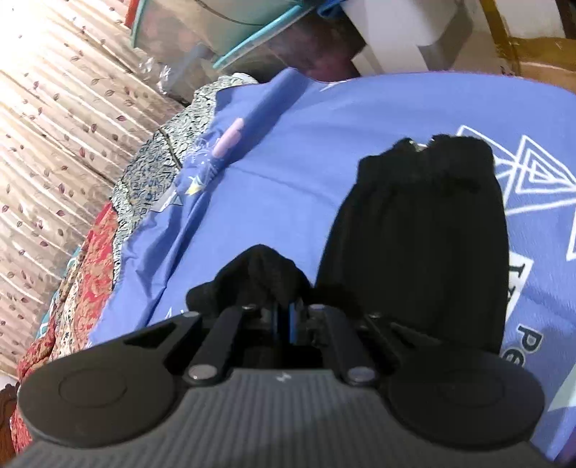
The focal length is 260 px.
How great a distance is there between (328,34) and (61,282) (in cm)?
156.4

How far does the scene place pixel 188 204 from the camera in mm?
554

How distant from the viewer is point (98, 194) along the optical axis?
1.111m

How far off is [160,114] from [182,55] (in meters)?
0.415

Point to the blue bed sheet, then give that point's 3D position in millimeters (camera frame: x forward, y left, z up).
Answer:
(288, 151), at (419, -12, 128)

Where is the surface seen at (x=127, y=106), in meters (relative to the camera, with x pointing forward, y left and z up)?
(1.060, 0.757, 0.617)

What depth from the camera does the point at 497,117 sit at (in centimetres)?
19.1

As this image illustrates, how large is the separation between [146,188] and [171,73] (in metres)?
0.701

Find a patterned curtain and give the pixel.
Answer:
[54, 108]

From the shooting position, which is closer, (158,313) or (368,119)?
(368,119)

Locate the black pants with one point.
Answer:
(418, 234)

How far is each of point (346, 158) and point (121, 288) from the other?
0.561 m

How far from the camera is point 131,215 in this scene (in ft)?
2.298

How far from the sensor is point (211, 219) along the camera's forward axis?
1.615 ft

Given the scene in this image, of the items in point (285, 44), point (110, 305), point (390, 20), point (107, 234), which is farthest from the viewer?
point (107, 234)

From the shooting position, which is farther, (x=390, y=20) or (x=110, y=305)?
(x=110, y=305)

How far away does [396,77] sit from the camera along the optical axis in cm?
33.6

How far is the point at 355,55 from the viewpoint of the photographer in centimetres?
43.7

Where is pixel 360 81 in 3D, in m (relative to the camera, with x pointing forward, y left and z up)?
(0.395, -0.137, 0.259)

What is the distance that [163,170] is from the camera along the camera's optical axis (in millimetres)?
664
